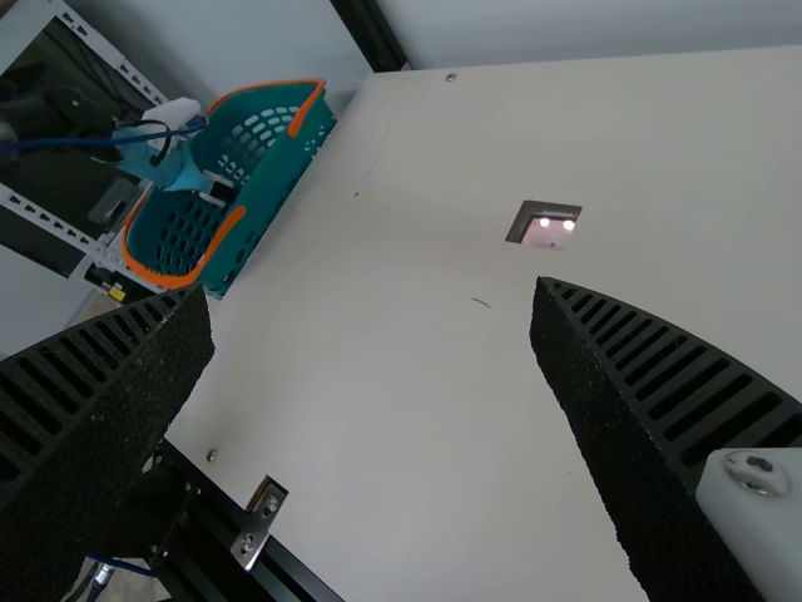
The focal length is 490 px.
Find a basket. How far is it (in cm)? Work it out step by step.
Pixel: (163, 247)
Edge pixels: (157, 284), (292, 81)
Apparent span = √((292 - 157)² + (284 - 81)²) = 244 px
True span ≈ 38.5 cm
Distance from the camera = focal length · true span / apparent span = 490 · 38.5 / 244 = 77.3 cm
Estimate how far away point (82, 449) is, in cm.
7.3
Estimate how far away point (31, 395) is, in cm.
7.3
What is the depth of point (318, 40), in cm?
83.2
